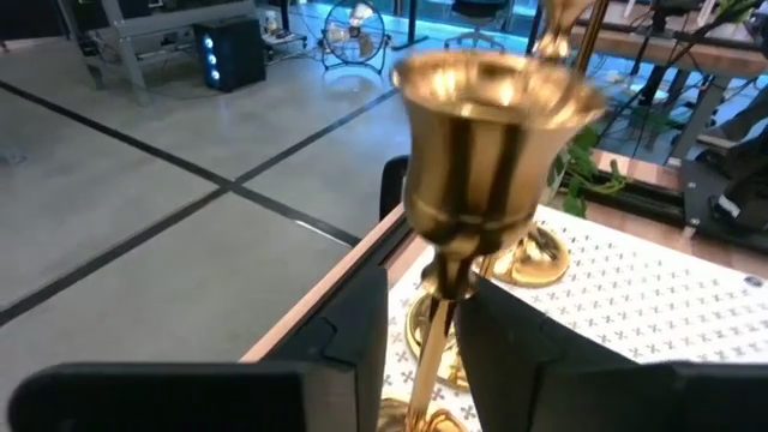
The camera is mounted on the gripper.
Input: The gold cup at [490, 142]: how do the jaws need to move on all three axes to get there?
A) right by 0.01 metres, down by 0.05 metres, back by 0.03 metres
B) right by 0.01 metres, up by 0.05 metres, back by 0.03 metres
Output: B)
